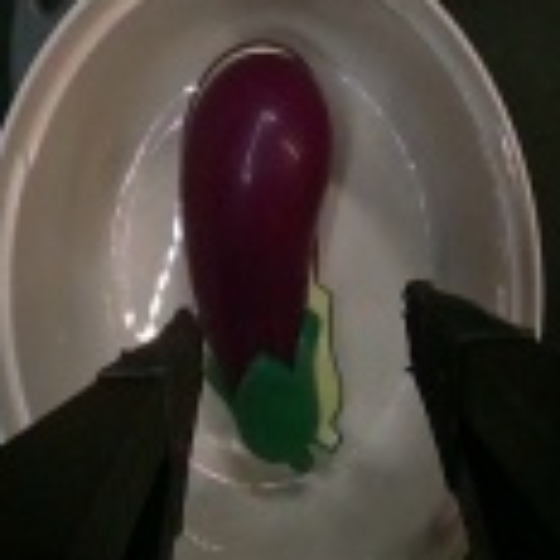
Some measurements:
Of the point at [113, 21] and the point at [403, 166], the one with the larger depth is the point at [403, 166].
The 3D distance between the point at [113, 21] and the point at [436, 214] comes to 89 mm.
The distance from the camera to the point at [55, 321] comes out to 178 mm.
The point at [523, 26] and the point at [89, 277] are 128 mm apart.
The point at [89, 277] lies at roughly 195 mm from the camera.
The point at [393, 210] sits 205 mm from the camera.
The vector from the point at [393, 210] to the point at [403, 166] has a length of 10 mm.
